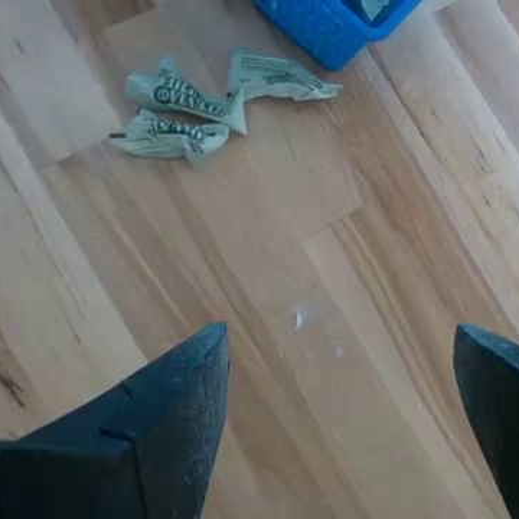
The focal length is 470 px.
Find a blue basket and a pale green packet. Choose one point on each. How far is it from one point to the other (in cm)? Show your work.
Blue basket: pixel (320, 23), depth ≈ 21.8 cm
Pale green packet: pixel (163, 92), depth ≈ 21.4 cm
Difference in the image plane ≈ 8.0 cm
Depth difference = 21.8 − 21.4 = 0.4 cm
Total distance = √(difference in the image plane² + depth difference²) = √(8.0² + 0.4²) = 8.0 cm
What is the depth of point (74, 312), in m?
0.203
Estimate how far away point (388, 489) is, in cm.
21.9
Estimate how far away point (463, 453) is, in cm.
22.9
